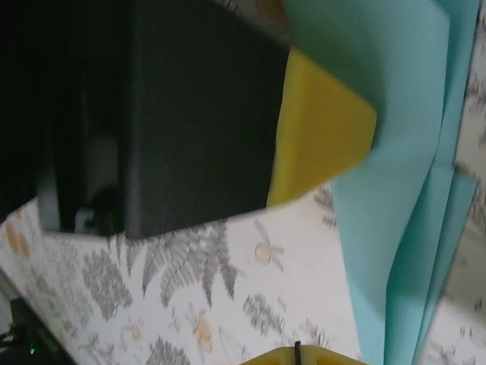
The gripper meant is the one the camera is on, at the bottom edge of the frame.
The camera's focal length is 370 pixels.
How far laterally do the gripper fingers have to travel to be aligned with the paper at (405, 165)?

1.2 in to the right.

how far away is the paper at (405, 165) from the camera in this shot

Roughly 4.2 in.

Up or down, and how much, to bring the fingers in line with the paper at (405, 165) in the wrist camera picture?

1.6 in up.

